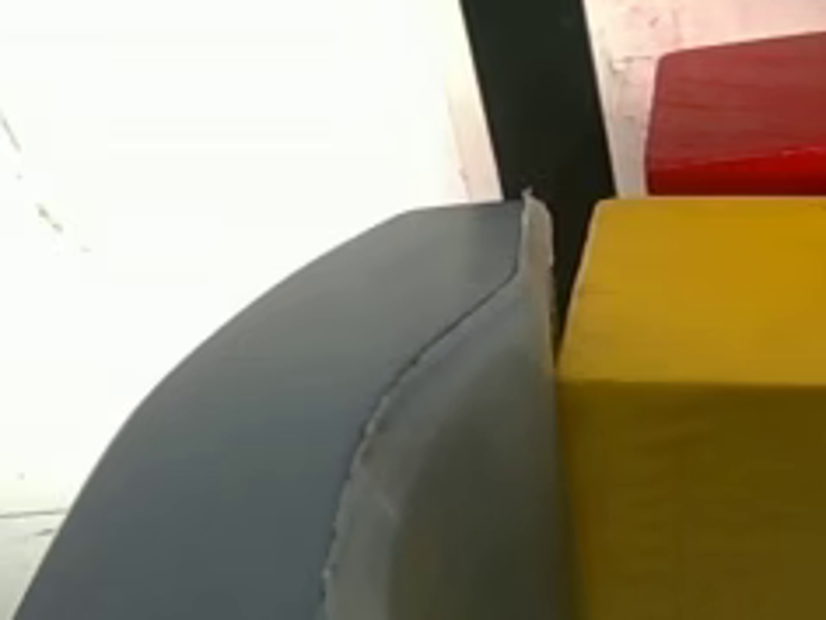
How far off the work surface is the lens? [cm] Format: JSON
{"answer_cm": 19.5}
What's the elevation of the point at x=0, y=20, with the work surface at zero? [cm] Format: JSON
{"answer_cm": 0.0}
